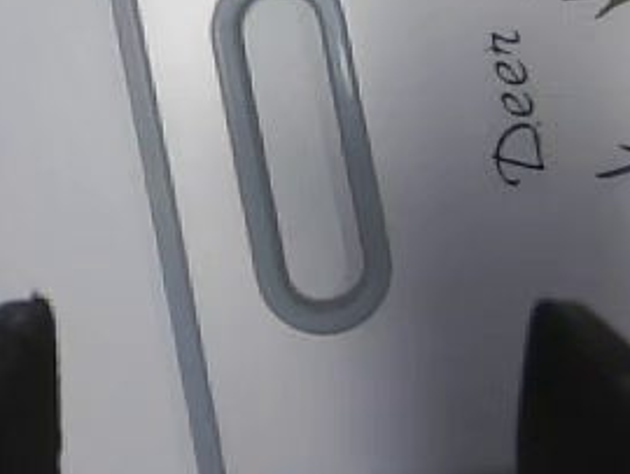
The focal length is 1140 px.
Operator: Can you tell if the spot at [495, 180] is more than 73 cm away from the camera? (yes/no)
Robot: No
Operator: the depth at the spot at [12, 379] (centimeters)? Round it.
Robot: 10 cm, roughly.
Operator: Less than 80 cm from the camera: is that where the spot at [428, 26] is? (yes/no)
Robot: Yes
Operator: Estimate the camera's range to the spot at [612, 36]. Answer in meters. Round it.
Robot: Close to 0.34 m.
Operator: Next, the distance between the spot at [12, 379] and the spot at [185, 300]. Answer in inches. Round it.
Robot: 10 in or so.
